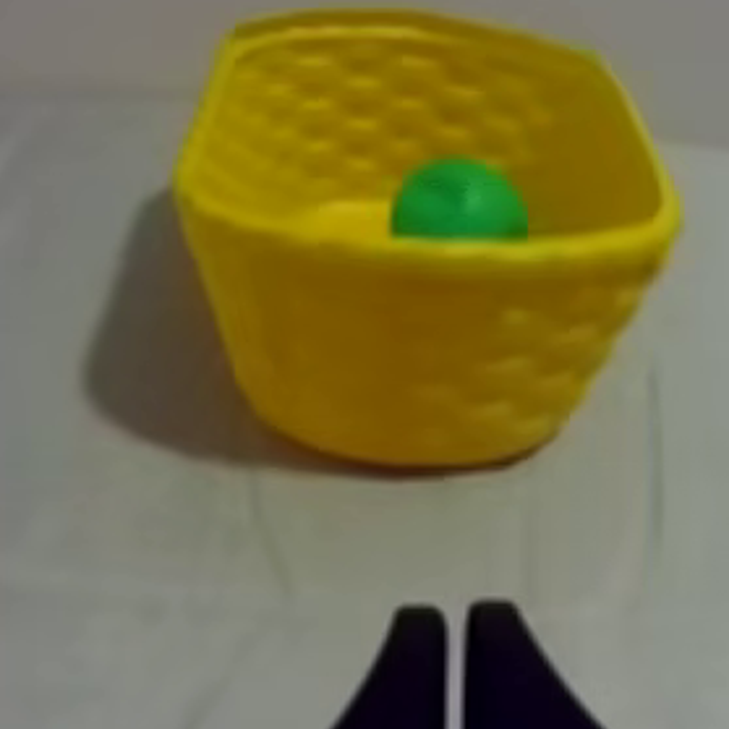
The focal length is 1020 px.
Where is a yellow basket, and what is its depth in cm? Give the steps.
Pixel: (416, 346)
Edge pixels: (175, 191), (643, 288)
Span in pixels = √((643 − 175)² + (288 − 191)²) = 478 px
True span ≈ 17.1 cm
Depth = focal length × true span ÷ span in pixels = 1020 × 17.1 ÷ 478 = 36.5 cm
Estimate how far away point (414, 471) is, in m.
0.415
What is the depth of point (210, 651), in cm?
33.3
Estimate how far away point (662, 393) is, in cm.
47.8
